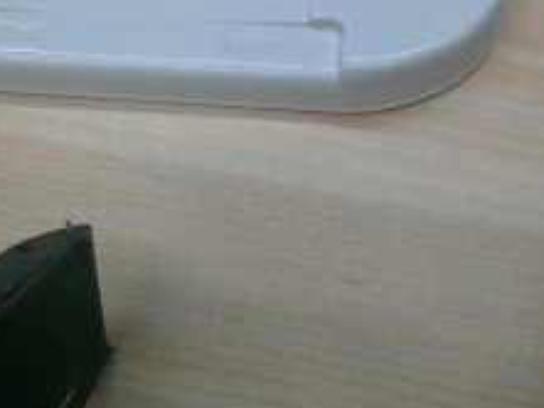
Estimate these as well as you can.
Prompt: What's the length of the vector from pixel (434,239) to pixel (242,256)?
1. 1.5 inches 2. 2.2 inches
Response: 1

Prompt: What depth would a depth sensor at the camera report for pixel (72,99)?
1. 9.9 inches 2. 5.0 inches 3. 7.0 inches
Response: 2

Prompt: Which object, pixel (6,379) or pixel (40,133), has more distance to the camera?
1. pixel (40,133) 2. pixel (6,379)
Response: 1

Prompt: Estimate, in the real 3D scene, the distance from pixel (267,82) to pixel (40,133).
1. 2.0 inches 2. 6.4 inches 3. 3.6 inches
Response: 1

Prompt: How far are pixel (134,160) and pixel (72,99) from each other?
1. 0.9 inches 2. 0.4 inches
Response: 1

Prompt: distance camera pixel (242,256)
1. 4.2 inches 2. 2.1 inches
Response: 1

